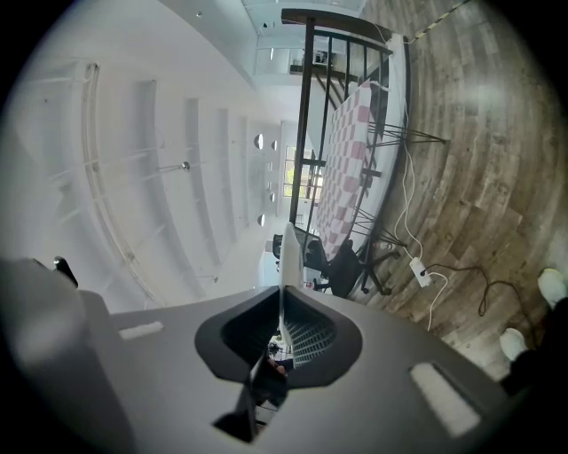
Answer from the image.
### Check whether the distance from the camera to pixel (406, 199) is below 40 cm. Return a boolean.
false

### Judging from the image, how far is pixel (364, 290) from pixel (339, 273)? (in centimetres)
approx. 55.9 cm

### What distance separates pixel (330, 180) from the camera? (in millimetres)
approx. 1018 mm

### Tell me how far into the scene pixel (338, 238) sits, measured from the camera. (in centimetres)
approx. 87.3 cm

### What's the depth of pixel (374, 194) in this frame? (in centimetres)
approx. 140.8 cm

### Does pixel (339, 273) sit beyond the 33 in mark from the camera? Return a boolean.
true

